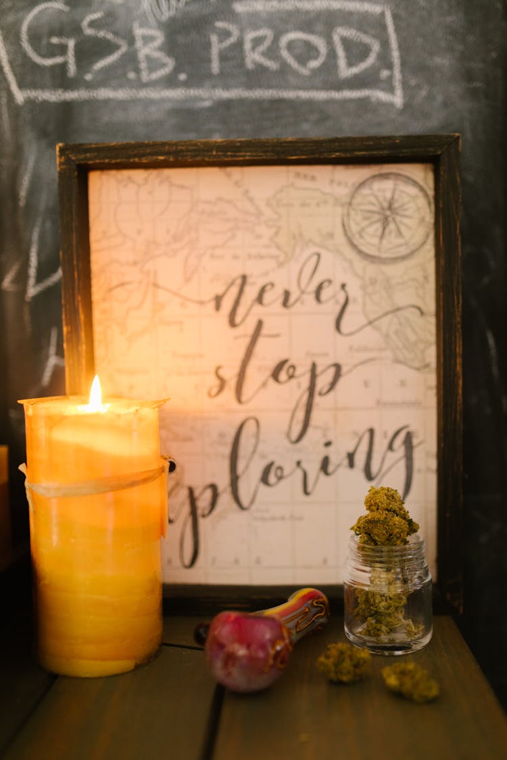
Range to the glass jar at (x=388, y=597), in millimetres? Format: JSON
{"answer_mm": 482}
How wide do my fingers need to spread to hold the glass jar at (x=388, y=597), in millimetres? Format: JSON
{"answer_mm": 47}
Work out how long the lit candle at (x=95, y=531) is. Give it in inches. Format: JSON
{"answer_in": 6}
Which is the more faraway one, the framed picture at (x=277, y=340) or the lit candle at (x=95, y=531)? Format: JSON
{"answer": "framed picture"}
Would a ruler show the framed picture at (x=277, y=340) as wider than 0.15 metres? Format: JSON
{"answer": true}
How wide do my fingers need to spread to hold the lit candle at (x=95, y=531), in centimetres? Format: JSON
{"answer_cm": 7}
